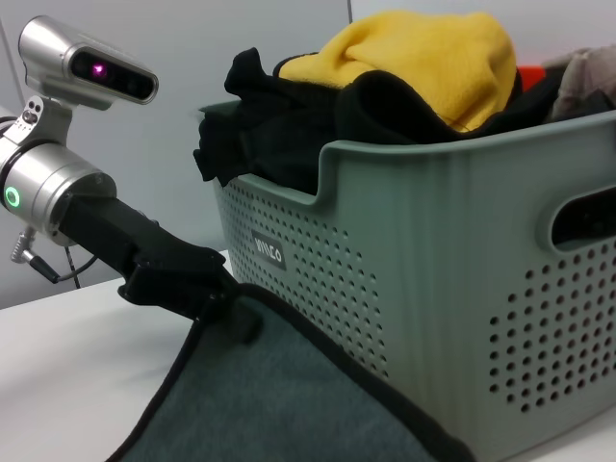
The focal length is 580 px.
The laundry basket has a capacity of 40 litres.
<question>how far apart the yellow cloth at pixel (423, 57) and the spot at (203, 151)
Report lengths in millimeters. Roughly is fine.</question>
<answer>about 181 mm</answer>
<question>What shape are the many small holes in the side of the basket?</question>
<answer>The small holes are round.</answer>
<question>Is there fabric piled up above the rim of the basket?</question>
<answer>Yes, fabric is piled up above the rim of the basket.</answer>
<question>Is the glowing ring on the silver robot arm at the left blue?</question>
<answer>No, it's green.</answer>
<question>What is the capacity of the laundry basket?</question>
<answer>The laundry basket has a capacity of 40 litres.</answer>
